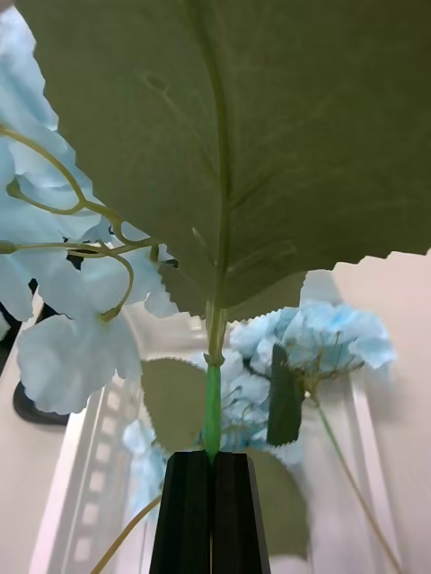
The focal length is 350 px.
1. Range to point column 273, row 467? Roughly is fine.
Point column 273, row 467 has a depth from the camera of 32 centimetres.
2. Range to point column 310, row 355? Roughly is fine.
Point column 310, row 355 has a depth from the camera of 36 centimetres.
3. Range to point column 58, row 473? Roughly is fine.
Point column 58, row 473 has a depth from the camera of 31 centimetres.
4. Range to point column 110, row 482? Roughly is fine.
Point column 110, row 482 has a depth from the camera of 36 centimetres.
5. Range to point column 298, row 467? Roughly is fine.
Point column 298, row 467 has a depth from the camera of 36 centimetres.
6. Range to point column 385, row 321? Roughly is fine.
Point column 385, row 321 has a depth from the camera of 44 centimetres.
